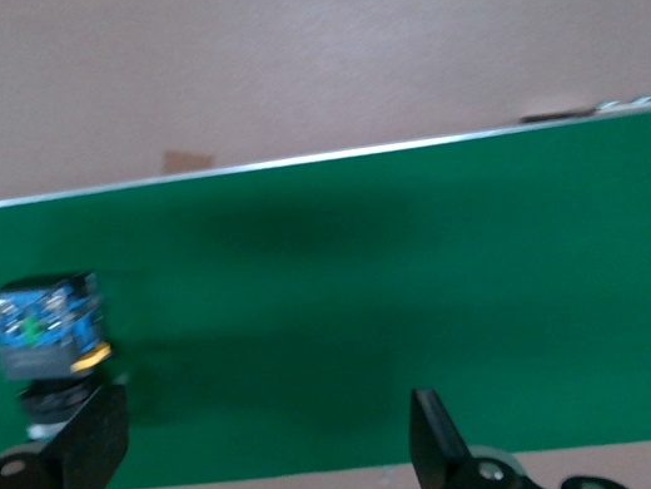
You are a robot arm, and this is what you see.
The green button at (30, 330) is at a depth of 0.193 m.
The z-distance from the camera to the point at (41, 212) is 0.207 m.
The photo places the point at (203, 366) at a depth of 0.223 m.
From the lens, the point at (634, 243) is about 0.210 m away.
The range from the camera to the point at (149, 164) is 0.274 m.
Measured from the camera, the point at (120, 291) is 0.215 m away.
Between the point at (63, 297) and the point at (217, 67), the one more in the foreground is the point at (63, 297).
